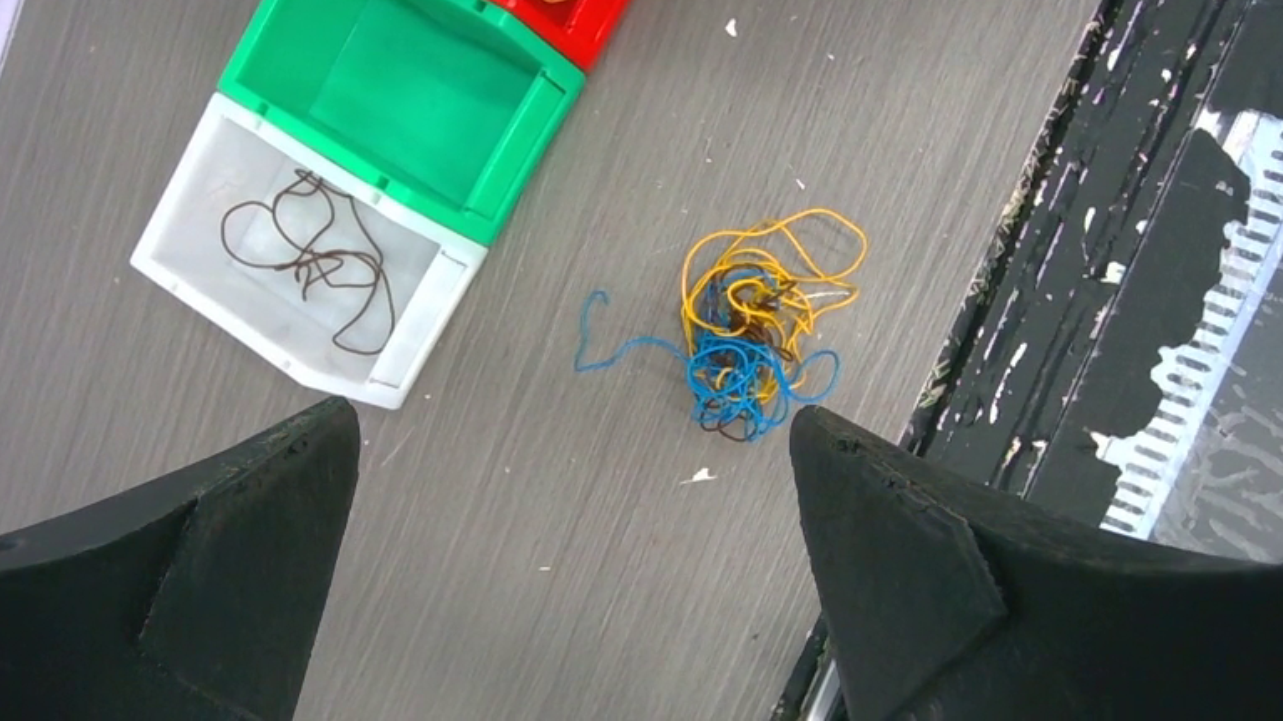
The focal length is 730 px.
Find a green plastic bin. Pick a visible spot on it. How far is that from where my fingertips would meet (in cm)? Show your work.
Where the fingertips would meet: at (571, 411), depth ≈ 14.9 cm
Green plastic bin: at (383, 64), depth ≈ 48.7 cm
Forward = object depth - fingertip depth = 48.7 - 14.9 = 33.8 cm
Right of the fingertips ≈ -13.3 cm
Down from the fingertips ≈ -19.4 cm
Straight-line distance = sqrt(forward^2 + right^2 + down^2) = sqrt(33.8^2 + (-13.3)^2 + (-19.4)^2) = 41.2 cm
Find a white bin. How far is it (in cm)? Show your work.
Position in the image: (241, 159)
Edges: (169, 185), (436, 341)
Span in pixels = sqrt((436 - 169)^2 + (341 - 185)^2) = 309 px
Actual span ≈ 18.6 cm
Depth = focal length * actual span / span in pixels = 730 * 18.6 / 309 = 43.9 cm
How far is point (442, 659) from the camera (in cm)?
49.3
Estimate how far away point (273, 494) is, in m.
0.108
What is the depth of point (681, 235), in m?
0.457
